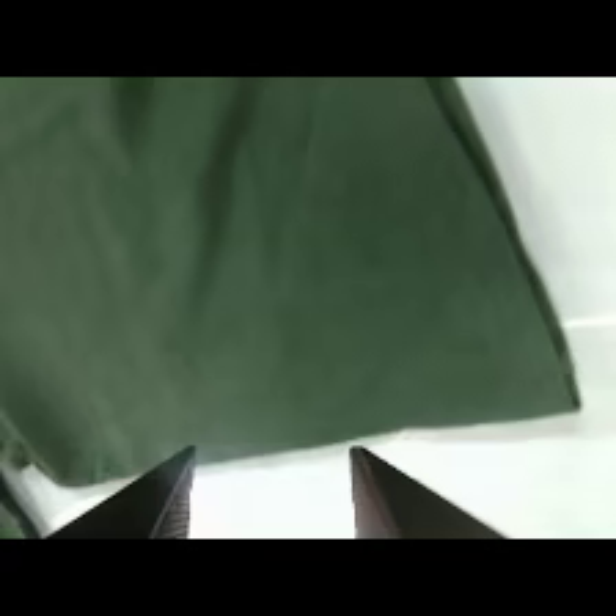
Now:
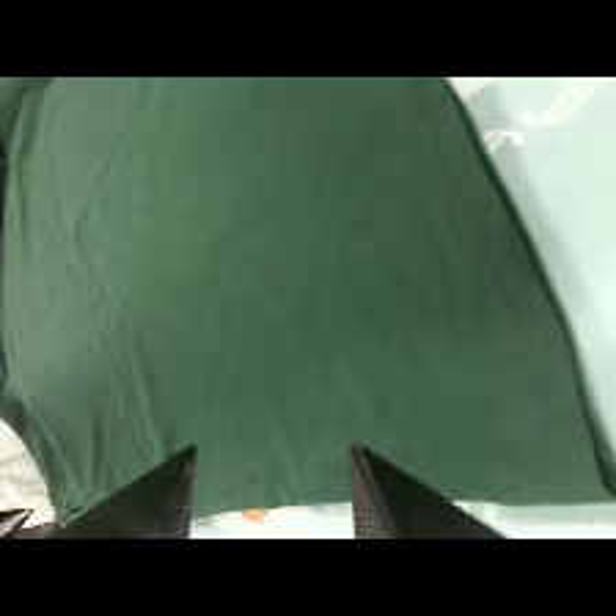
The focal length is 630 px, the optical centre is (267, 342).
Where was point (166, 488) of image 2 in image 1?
on the gripper
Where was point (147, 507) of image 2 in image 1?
on the gripper
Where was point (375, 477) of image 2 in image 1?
on the gripper
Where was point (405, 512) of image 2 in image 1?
on the gripper
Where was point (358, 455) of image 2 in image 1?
on the gripper
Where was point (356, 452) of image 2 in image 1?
on the gripper
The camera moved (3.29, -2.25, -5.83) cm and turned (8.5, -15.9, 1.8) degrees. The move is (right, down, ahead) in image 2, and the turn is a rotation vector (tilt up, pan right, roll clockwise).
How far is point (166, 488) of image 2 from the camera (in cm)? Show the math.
Match in image 1: it moves with the camera, so can't triangulate
Estimated depth ≈ 15.8 cm
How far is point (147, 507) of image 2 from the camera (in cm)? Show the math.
Match in image 1: it moves with the camera, so can't triangulate
Estimated depth ≈ 14.6 cm
